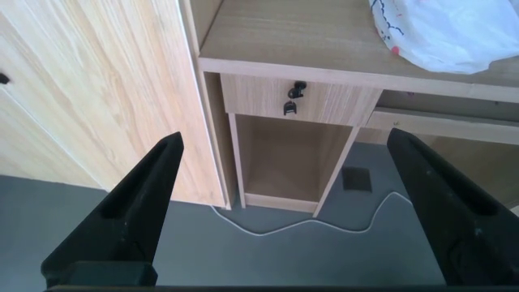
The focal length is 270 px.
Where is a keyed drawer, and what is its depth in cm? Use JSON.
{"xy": [332, 104], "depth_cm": 48.7}
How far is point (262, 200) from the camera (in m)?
0.939
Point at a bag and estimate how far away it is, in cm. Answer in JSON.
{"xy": [451, 35], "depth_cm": 35.4}
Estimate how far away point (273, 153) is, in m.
1.001
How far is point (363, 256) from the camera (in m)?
0.916
